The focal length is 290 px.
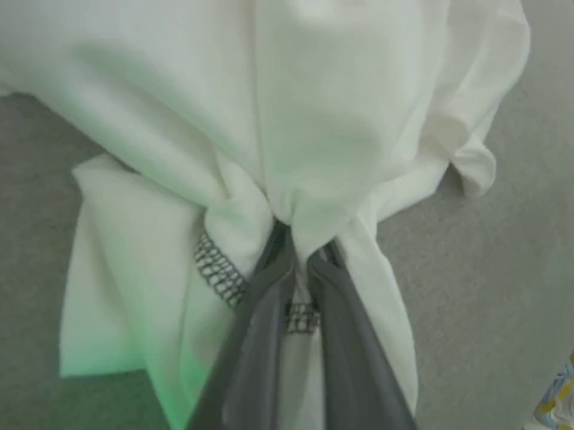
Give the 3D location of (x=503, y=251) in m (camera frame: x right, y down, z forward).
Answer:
(0.123, 0.021, 0.164)

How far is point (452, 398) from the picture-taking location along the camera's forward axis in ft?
0.453

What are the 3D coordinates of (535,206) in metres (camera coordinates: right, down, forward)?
(0.161, -0.006, 0.184)

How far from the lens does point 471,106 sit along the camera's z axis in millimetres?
144

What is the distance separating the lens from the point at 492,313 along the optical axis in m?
0.154

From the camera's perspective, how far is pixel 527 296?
0.168 meters

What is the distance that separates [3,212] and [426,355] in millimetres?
166

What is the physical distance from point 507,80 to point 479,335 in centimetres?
13.4

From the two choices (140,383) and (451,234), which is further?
(451,234)

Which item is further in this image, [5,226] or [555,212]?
[555,212]

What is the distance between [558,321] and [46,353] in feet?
0.857

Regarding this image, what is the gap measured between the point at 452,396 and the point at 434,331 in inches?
1.31

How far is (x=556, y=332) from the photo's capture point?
17.8 cm

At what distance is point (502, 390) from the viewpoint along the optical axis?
156mm

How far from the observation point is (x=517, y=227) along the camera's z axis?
173 mm

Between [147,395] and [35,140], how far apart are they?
3.41 inches

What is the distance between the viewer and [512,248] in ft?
0.551

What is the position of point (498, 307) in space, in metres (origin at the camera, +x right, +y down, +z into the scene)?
(0.114, 0.050, 0.157)

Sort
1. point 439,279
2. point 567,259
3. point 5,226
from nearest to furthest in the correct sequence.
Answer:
point 5,226 → point 439,279 → point 567,259

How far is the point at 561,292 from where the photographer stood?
0.605ft

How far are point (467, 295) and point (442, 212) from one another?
44 mm

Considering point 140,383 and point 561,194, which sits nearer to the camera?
point 140,383

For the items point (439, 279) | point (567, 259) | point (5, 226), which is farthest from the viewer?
point (567, 259)
